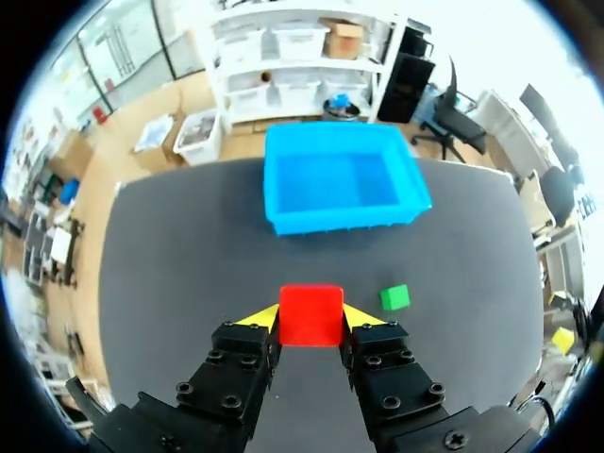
<question>I'd like to know how much farther the spot at pixel (377,105) is than the spot at pixel (217,89) from where the camera is. Answer in a sentence.</question>
<answer>Taking the spot at pixel (217,89) as the reference, the spot at pixel (377,105) is farther away by 25.2 cm.</answer>
<question>camera to the smooth red cube near (311,312) distance pls
Answer in a sentence.</question>
<answer>The distance between the camera and the smooth red cube near (311,312) comes out to 10.1 cm.</answer>
<question>depth of the spot at pixel (155,333)
Answer in a sentence.</question>
<answer>Looking through the camera, the spot at pixel (155,333) is about 21.7 cm away.</answer>
<question>I'd like to know which is nearer the camera: the spot at pixel (195,202) or the spot at pixel (461,152). Answer in a sentence.</question>
<answer>Measured from the camera, the closer of the spot at pixel (195,202) and the spot at pixel (461,152) is the spot at pixel (195,202).</answer>
<question>Could you check which is nearer to the camera, the spot at pixel (396,211) or the spot at pixel (272,229)? Answer in a sentence.</question>
<answer>In this photo, of the spot at pixel (396,211) and the spot at pixel (272,229), the one closer to the camera is the spot at pixel (396,211).</answer>
<question>How far is the spot at pixel (272,229) to the smooth red cube near (311,312)? Answer in a sentence.</question>
<answer>Going straight from the spot at pixel (272,229) to the smooth red cube near (311,312) covers 21.0 cm.</answer>
<question>Straight-line distance, the spot at pixel (377,105) to the spot at pixel (155,333)? Answer in a sentence.</question>
<answer>The Euclidean distance from the spot at pixel (377,105) to the spot at pixel (155,333) measures 163.7 cm.</answer>
